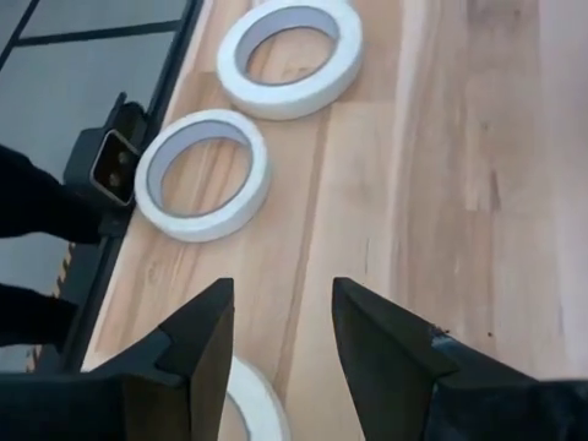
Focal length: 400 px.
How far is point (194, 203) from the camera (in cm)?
29.5
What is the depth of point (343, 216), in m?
0.25
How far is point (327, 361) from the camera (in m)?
0.22
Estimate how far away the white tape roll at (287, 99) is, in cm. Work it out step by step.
Real span ~ 11.1 cm
Edge pixels: (217, 60), (360, 60)
Apparent span = 360 - 217 = 143 px
Distance from the camera = focal length * real span / apparent span = 400 * 11.1 / 143 = 31.0 cm
